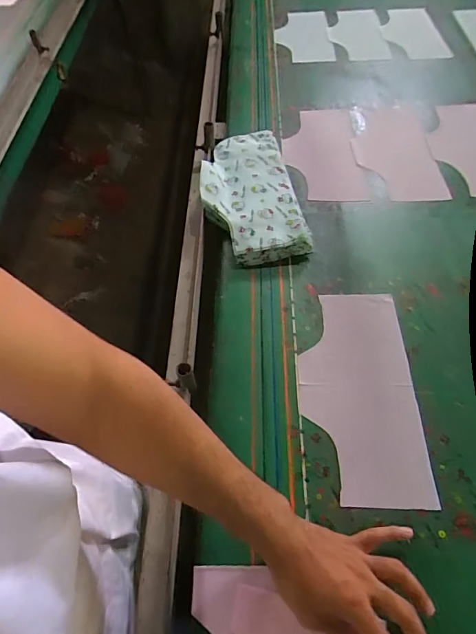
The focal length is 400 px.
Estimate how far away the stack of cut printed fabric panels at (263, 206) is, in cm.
75.8
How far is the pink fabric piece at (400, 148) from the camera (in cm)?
84.3
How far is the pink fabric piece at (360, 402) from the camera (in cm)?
55.7
